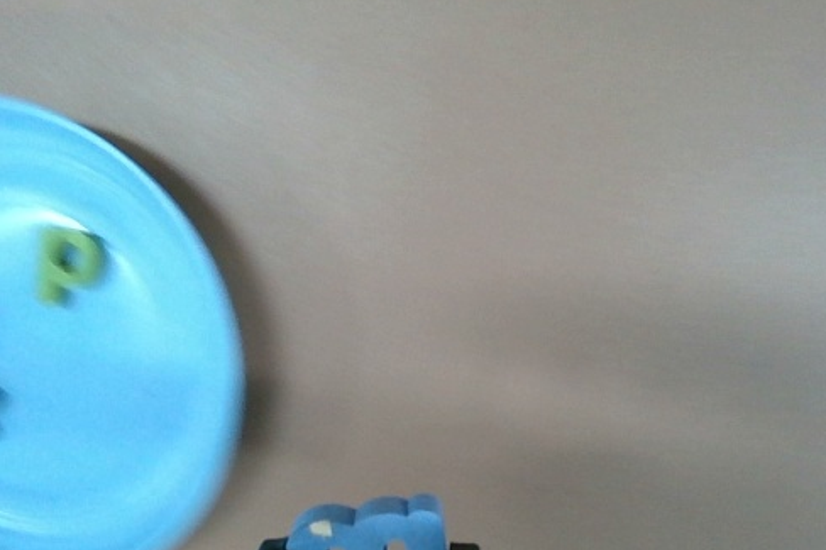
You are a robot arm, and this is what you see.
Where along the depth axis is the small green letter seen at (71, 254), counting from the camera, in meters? Approximately 0.27 meters.
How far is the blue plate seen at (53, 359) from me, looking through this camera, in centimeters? 28 centimeters.
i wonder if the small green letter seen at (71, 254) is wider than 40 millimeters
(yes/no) No
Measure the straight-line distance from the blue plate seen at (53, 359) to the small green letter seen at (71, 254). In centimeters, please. Close to 5 centimeters.
